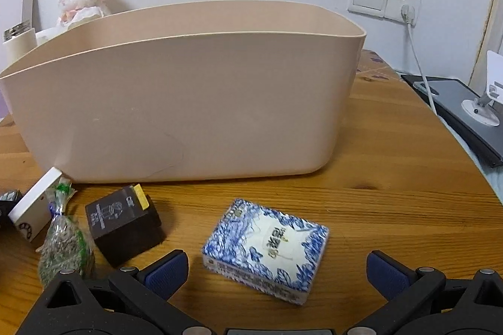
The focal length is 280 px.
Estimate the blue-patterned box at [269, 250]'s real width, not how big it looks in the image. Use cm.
6.4

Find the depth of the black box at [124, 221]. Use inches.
5.9

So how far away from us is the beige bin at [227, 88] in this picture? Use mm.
157

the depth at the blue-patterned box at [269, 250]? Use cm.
15.4

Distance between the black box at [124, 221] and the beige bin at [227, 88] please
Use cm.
10.2

